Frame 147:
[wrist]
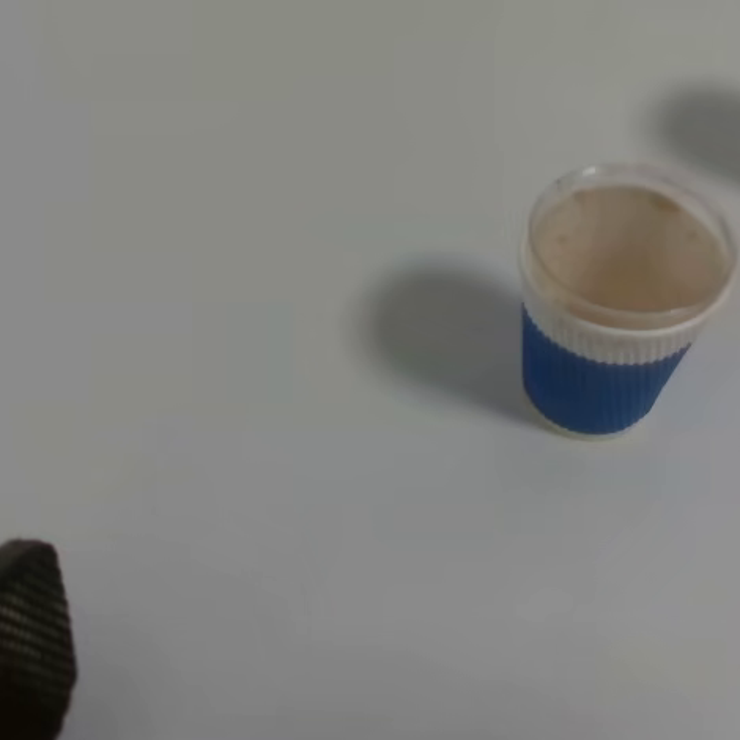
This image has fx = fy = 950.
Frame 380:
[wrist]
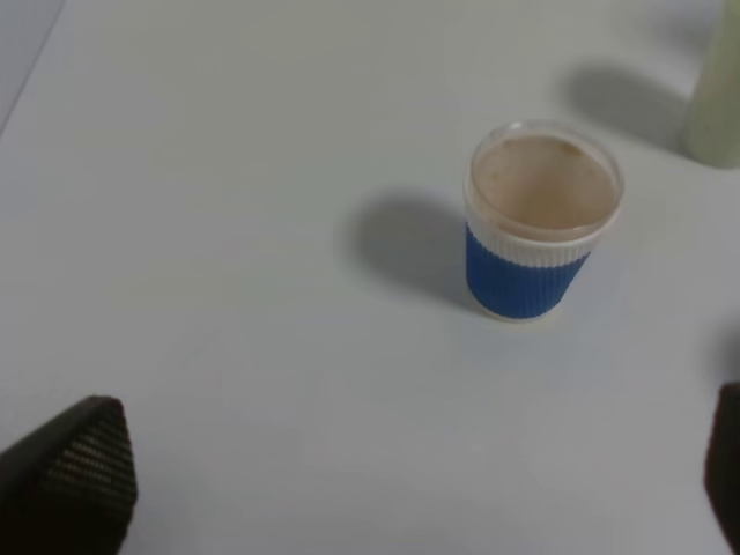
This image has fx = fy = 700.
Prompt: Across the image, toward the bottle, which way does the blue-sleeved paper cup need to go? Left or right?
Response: right

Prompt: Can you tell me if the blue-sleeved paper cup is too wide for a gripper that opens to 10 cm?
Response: no

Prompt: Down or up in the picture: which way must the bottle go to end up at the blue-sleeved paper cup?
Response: down

